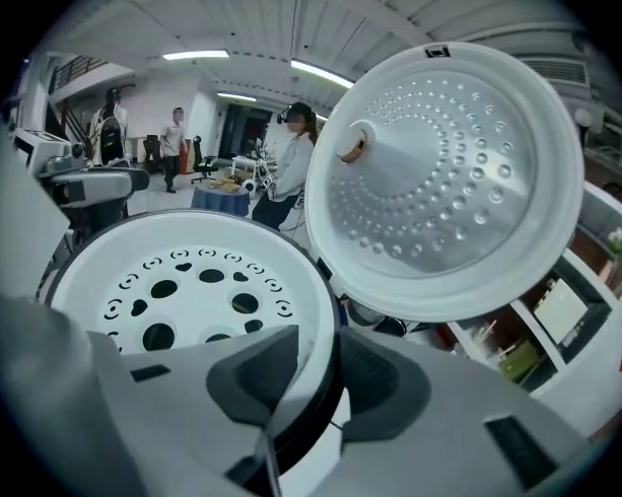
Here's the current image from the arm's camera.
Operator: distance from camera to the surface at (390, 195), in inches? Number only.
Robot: 4.9
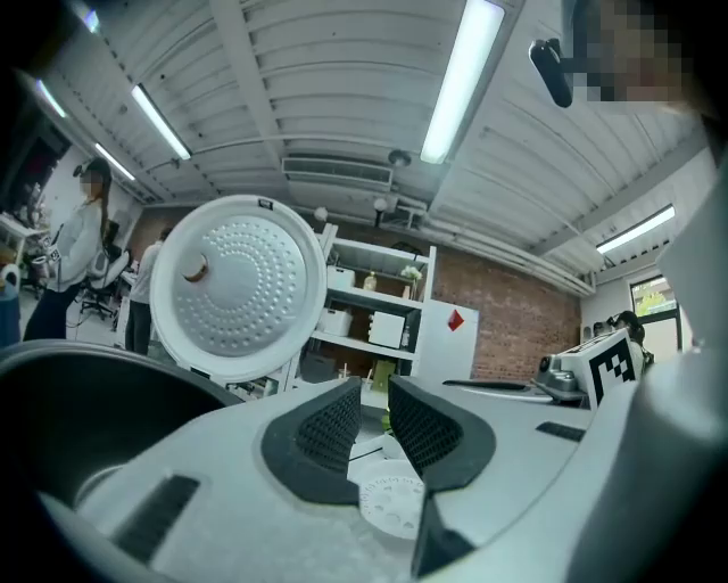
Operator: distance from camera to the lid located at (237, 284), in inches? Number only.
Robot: 7.9
